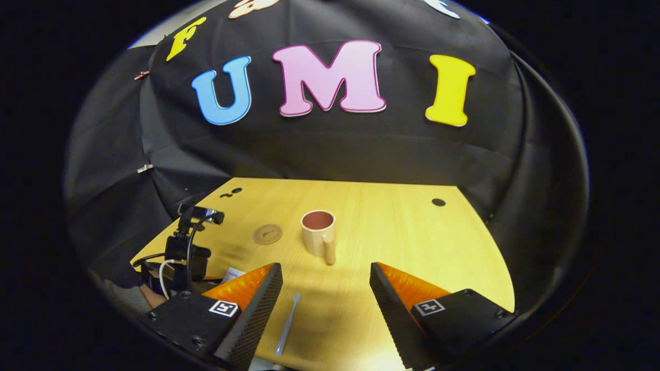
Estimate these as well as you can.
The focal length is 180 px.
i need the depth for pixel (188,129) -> about 25.1 in
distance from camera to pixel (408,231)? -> about 16.8 in
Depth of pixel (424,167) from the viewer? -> about 23.8 in
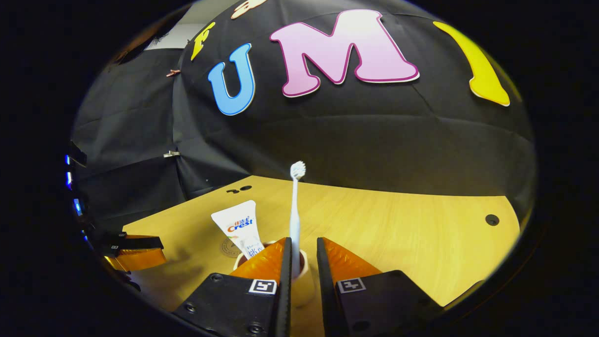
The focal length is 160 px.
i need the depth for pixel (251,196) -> about 21.2 in
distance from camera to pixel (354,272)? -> about 2.9 in
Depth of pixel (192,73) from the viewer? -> about 23.9 in
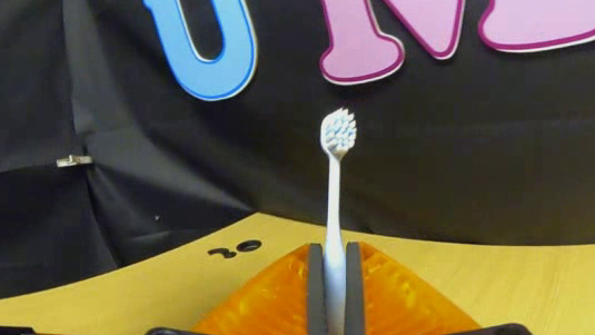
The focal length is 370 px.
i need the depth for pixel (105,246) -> about 38.5 in
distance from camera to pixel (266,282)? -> about 4.7 in
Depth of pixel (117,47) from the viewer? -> about 31.6 in
